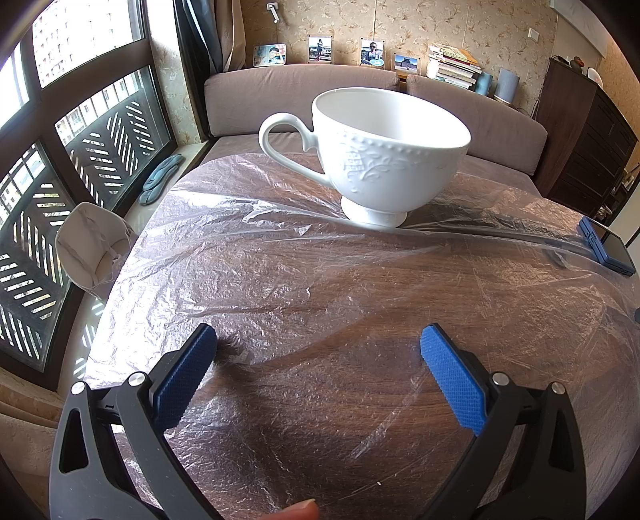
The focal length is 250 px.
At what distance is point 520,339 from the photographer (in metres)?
0.105

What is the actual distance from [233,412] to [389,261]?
11.4 centimetres

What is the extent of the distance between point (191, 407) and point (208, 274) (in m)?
0.074

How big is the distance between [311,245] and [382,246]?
4.2cm

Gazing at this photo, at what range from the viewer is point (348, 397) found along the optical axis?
0.096 m

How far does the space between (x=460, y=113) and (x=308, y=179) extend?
1.201 metres

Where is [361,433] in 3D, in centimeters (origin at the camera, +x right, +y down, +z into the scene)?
(1.8, 7.4, 8.6)

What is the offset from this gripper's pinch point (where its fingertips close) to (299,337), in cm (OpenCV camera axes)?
(-0.8, 0.1, -1.8)

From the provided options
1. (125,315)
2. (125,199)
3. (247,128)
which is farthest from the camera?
(247,128)

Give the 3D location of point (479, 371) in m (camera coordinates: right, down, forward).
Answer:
(0.057, 0.039, 0.067)

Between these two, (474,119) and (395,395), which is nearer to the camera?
(395,395)

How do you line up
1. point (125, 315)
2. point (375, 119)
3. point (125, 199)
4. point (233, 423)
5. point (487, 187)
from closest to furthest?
1. point (233, 423)
2. point (125, 315)
3. point (375, 119)
4. point (487, 187)
5. point (125, 199)

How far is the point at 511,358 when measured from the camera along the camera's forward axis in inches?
3.92

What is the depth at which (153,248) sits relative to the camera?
0.143 m

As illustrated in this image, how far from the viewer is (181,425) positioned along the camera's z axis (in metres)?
0.083

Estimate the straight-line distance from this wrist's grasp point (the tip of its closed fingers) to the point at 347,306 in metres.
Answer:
0.021

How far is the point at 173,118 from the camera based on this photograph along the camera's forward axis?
973mm

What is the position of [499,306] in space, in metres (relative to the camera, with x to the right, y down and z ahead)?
(0.111, 0.028, 0.119)

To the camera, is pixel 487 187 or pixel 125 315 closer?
pixel 125 315

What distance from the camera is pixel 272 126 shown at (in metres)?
0.104

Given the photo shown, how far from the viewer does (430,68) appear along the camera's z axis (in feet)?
2.989

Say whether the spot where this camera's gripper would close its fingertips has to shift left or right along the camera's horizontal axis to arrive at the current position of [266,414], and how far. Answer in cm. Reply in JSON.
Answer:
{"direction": "left", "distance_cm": 2.2}

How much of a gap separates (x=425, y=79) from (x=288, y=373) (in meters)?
1.259

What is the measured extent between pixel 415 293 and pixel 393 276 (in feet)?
0.052

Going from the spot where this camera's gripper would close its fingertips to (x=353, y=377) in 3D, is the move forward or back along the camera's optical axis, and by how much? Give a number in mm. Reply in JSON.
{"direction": "back", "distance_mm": 29}

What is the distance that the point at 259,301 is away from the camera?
0.403 ft

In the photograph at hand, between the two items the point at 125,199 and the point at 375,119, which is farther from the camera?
the point at 125,199
